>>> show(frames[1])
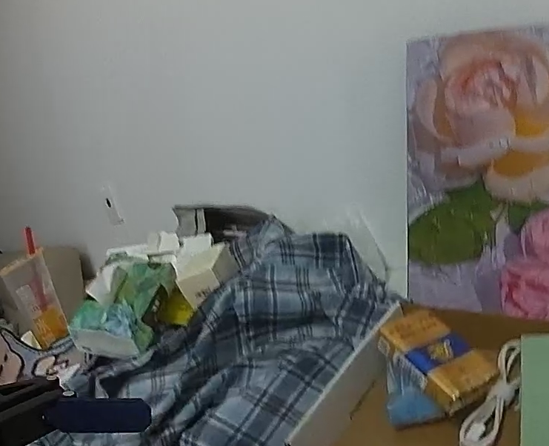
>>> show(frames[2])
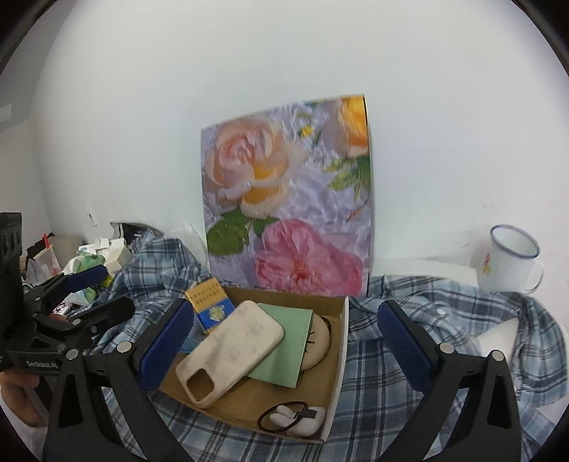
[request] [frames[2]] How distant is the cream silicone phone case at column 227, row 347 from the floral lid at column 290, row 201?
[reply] 8.6 in
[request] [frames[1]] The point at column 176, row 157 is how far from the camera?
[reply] 33.6 in
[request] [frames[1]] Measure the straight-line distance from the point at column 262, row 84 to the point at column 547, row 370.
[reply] 21.2 in
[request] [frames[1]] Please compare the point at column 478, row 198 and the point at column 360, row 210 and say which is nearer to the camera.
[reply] The point at column 478, row 198
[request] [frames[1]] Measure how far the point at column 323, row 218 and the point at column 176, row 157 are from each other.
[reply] 13.6 in
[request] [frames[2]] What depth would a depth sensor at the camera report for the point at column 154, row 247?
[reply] 16.4 in
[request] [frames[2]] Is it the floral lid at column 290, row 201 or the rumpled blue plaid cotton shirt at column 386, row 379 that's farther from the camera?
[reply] The floral lid
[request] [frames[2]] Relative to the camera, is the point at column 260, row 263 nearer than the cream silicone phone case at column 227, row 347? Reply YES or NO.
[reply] NO
